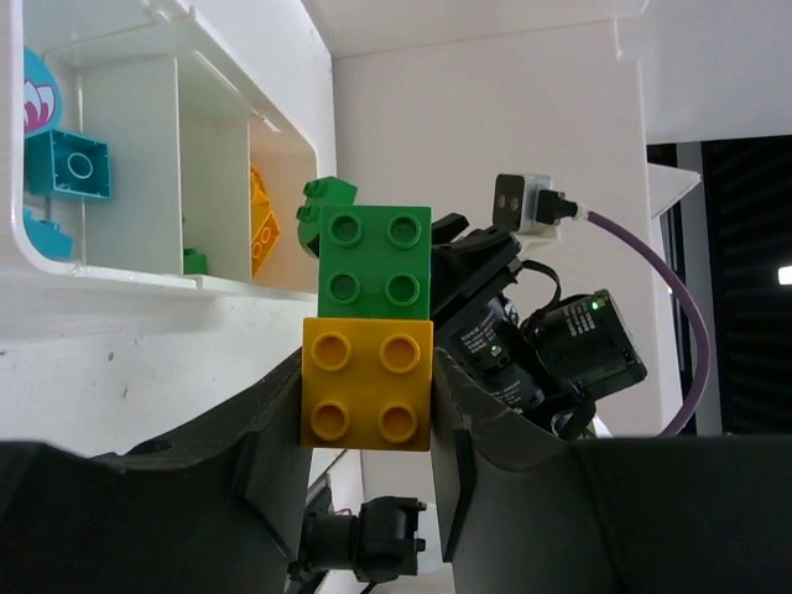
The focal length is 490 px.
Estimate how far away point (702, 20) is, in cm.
84.3
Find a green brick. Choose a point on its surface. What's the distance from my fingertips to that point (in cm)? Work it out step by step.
Where the fingertips would meet: pixel (379, 356), depth ~ 14.9 cm
Green brick: pixel (375, 256), depth ~ 13.7 cm
Forward = object depth - fingertip depth = 13.7 - 14.9 = -1.2 cm
Right of the fingertips ~ -0.1 cm
Down from the fingertips ~ -3.0 cm
Distance = sqrt(forward**2 + right**2 + down**2) = sqrt((-1.2)**2 + (-0.1)**2 + (-3.0)**2) = 3.2 cm
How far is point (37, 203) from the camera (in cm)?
24.8
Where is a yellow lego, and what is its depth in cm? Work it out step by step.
Location: (366, 368)
Edges: (363, 448), (368, 320)
Apparent span = sqrt((368 - 363)**2 + (448 - 320)**2) = 128 px
True span ~ 3.3 cm
Distance from the camera = focal length * true span / apparent span = 490 * 3.3 / 128 = 12.6 cm
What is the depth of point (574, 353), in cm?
32.3
